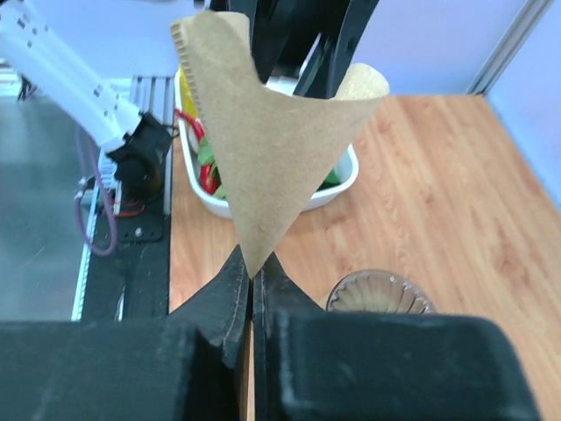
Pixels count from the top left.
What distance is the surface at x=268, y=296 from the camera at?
about 3.6 inches

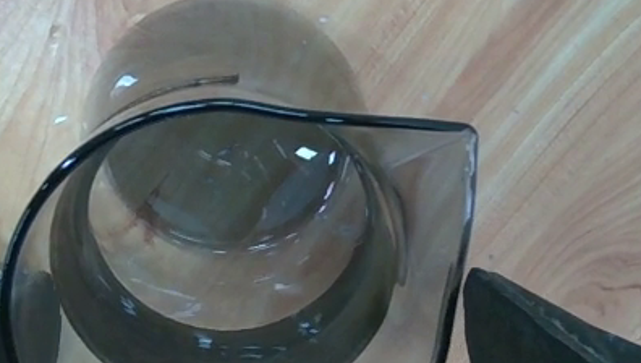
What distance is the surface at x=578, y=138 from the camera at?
about 9.7 inches

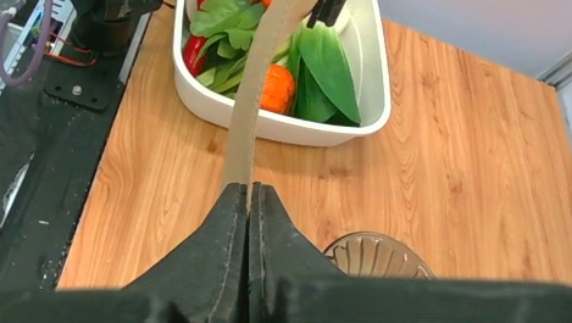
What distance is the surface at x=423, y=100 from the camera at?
about 31.7 inches

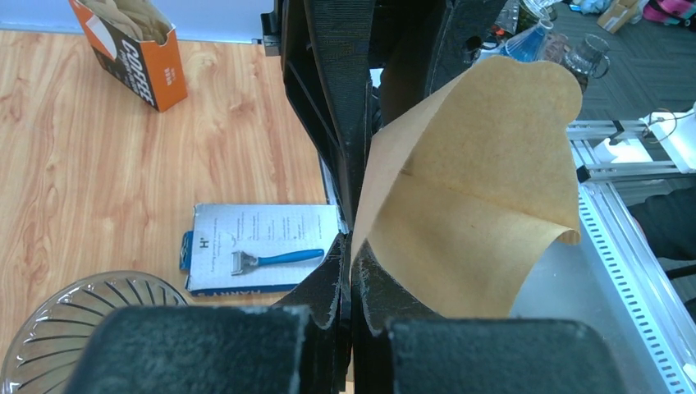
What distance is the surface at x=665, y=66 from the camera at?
about 109.9 inches

